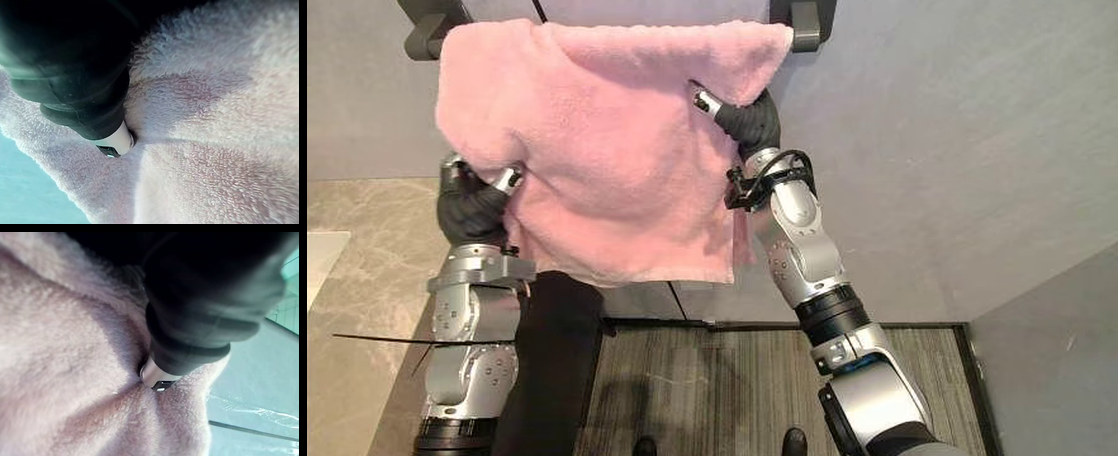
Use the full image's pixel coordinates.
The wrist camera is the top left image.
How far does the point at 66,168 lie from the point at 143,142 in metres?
0.07

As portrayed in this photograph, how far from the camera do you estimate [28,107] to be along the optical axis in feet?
0.32

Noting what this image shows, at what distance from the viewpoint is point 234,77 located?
7.6 centimetres

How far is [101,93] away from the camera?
0.06 metres

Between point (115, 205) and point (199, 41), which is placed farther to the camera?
point (115, 205)

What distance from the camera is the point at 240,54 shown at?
0.07 metres

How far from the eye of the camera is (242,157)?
0.08 meters

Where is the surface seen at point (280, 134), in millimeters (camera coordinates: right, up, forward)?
(75, -9, 78)

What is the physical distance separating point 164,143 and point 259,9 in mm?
85

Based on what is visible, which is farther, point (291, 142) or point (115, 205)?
point (115, 205)

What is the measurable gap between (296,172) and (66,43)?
0.13 m

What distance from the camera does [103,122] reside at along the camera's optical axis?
0.221 feet

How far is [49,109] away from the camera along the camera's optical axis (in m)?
0.07

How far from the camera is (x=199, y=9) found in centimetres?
6.4

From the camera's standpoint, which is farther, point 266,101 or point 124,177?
point 124,177

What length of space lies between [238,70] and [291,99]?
0.03 metres

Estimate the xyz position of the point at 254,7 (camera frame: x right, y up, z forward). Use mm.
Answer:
(48, 49, 61)
